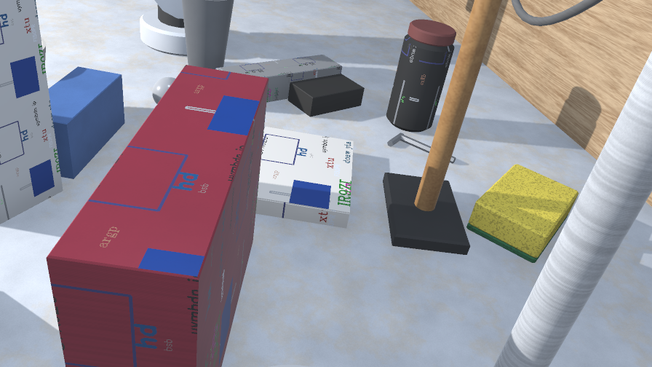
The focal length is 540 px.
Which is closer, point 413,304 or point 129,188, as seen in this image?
point 129,188

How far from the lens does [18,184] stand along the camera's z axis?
1.515 feet

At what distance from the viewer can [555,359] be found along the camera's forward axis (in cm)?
42.9

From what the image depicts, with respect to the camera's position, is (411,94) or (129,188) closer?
(129,188)

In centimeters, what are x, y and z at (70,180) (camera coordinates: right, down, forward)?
(-24.8, -0.2, 52.5)

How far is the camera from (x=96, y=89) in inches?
21.97

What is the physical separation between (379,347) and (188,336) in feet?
0.674

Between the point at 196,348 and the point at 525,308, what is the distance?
6.60 inches

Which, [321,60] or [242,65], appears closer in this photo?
[242,65]

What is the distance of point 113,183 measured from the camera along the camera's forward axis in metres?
0.268

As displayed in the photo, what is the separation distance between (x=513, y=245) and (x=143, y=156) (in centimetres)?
37.8

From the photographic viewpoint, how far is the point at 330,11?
3.721ft

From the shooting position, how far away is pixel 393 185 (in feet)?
1.898

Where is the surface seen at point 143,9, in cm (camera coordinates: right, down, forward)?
(-32.7, -31.3, 96.9)

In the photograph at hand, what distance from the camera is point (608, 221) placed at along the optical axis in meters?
0.234

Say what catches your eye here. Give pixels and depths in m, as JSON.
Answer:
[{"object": "box", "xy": [325, 95], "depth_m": 0.712}, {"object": "hex key", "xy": [412, 143], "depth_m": 0.687}, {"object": "sponge", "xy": [522, 212], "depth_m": 0.535}]

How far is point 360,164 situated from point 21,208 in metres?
0.350

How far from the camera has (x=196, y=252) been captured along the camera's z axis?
9.28 inches
